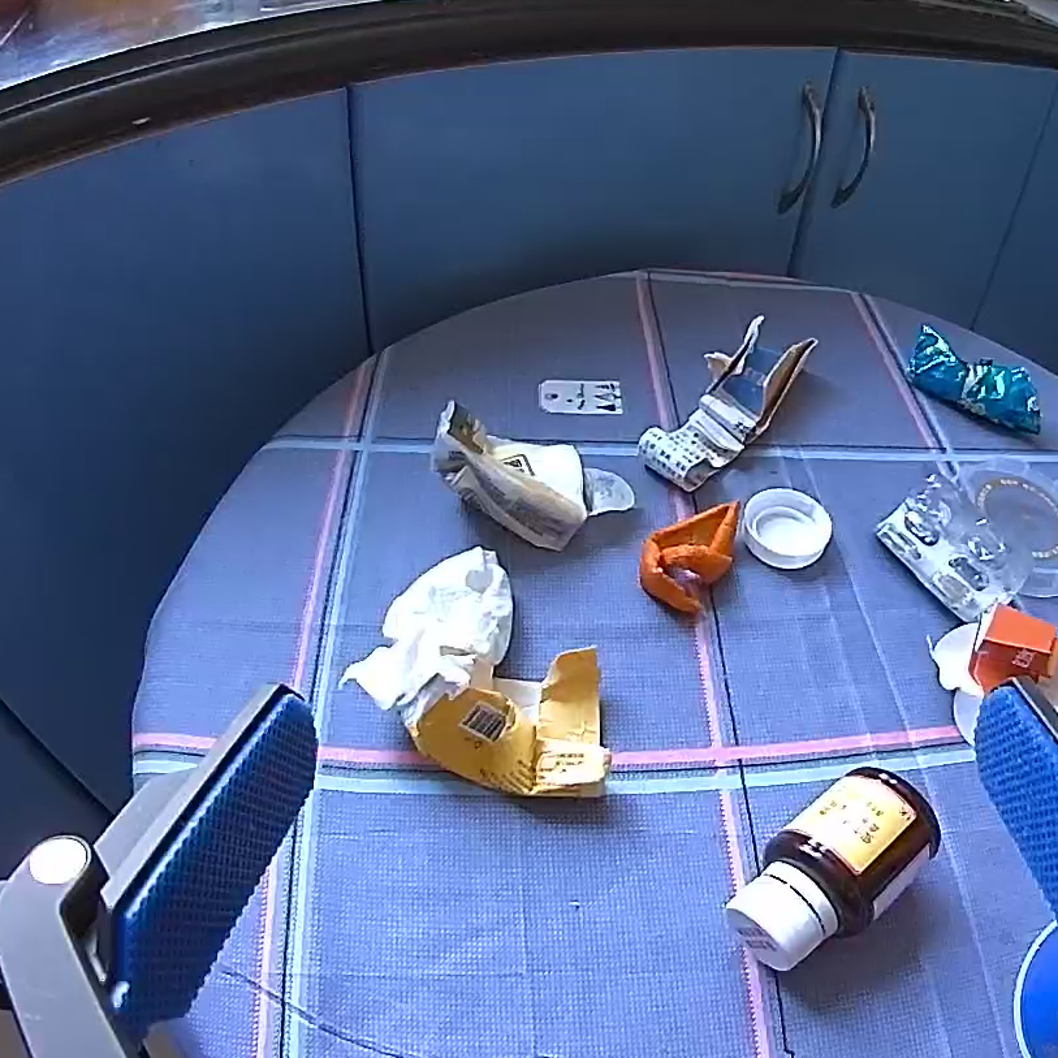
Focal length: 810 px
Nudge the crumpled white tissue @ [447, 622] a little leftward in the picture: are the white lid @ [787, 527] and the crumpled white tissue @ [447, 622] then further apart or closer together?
further apart

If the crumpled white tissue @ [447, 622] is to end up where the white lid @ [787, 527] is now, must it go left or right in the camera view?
right

